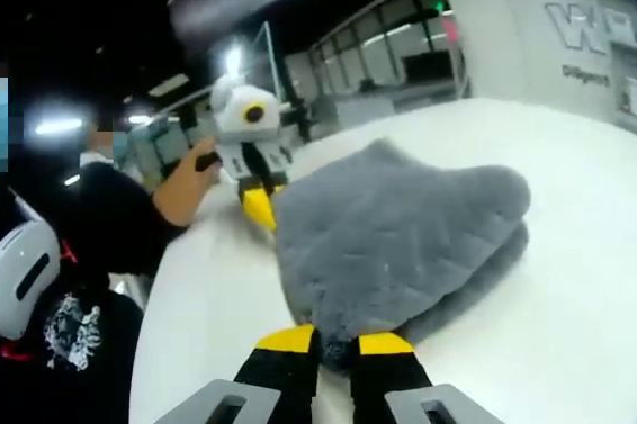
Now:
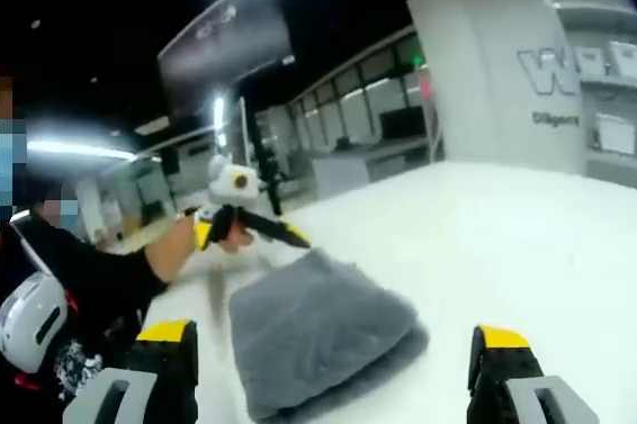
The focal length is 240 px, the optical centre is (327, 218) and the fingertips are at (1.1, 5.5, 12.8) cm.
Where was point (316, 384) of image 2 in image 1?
[429, 289]
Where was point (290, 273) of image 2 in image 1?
[349, 166]
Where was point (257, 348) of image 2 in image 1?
[324, 251]
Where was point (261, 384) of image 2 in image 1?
[339, 300]
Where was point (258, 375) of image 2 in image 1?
[332, 288]
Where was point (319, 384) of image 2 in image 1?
[432, 289]
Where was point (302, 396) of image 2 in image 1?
[408, 310]
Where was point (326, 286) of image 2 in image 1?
[404, 174]
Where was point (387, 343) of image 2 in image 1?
[505, 232]
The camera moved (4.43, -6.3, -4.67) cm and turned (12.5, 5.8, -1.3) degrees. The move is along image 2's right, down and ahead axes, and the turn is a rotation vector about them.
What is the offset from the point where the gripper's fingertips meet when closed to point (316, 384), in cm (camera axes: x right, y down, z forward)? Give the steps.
Match in image 1: (429, 289)
Lens distortion: too large to triangulate
Depth ≈ 14.2 cm
Right of the camera ≈ -0.8 cm
Down from the camera ≈ 11.9 cm
From the fingertips = (right, down, depth) - fingertips = (-0.8, 11.9, 14.2) - (1.1, 5.5, 12.8) = (-1.9, 6.4, 1.4) cm
Between the fingers? no
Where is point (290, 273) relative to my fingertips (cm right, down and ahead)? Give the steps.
Match in image 1: (349, 166)
Lens distortion: small
Without the rotation = (349, 166) rotated by (-12.5, -5.8, 1.3) degrees = (325, 220)
Disparity in y = 220 - 273 = -53 px
Pixels from centre = 220 - 218 = 2 px
Depth = (focal length · move down - pixels from centre · move ahead) / disparity = (240 · (-6.3) - 2 · (-4.67)) / (-53) = (-1512 - (-9.34)) / (-53) = -1502.66 / (-53) = 28.4 cm
Right of the camera ≈ -4.4 cm
Down from the camera ≈ 6.8 cm
From the fingertips = (right, down, depth) - fingertips = (-4.4, 6.8, 28.4) - (1.1, 5.5, 12.8) = (-5.5, 1.3, 15.6) cm
Between the fingers? no
